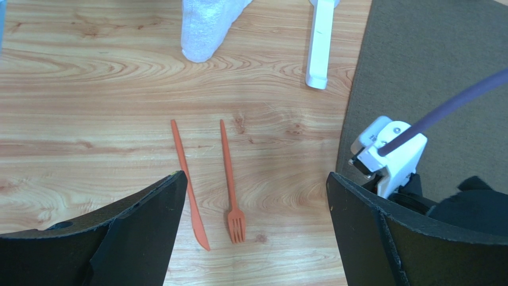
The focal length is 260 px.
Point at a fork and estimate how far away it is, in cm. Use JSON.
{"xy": [235, 215], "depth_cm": 35.3}
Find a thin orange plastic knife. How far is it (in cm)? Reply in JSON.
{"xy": [198, 227], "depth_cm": 35.4}
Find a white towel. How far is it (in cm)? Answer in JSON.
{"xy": [210, 15], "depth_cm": 27.2}
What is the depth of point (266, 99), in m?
0.404
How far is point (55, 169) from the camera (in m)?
0.336
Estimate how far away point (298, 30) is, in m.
0.435
